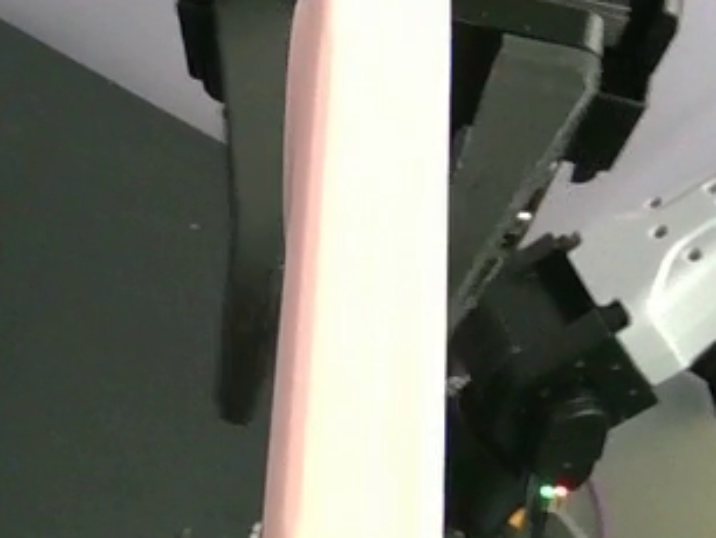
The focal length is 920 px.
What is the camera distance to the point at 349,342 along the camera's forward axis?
7.1 centimetres

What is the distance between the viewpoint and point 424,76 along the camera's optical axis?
0.082 meters

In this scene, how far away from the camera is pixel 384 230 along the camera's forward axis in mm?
75

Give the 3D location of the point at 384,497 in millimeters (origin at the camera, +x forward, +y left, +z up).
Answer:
(66, -2, -17)

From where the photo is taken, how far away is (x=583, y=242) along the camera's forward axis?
411 mm

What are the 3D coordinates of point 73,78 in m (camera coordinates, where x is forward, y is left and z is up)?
(0.621, 0.192, 0.129)

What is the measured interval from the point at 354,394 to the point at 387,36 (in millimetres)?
33

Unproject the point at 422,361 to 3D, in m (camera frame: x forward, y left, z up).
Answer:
(0.071, -0.005, -0.007)

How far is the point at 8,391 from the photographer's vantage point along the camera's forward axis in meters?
0.396

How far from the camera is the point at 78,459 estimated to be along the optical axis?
0.389m

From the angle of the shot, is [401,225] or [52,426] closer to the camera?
[401,225]

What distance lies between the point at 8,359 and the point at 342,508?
0.379 metres

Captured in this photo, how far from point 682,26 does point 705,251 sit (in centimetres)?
32.5

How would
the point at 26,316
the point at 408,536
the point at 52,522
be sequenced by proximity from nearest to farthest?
the point at 408,536
the point at 52,522
the point at 26,316

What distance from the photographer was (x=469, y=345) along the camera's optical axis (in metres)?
0.419

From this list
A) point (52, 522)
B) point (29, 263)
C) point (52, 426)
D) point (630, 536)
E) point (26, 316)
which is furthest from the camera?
point (630, 536)

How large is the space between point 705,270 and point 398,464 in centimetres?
33.9

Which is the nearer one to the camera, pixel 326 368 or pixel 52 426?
pixel 326 368

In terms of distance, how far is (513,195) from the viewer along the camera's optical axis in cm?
16.7

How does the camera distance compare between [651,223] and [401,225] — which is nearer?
[401,225]

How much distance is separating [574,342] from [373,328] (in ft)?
1.053

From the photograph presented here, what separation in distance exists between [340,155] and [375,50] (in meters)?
0.011

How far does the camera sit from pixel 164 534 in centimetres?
38.2
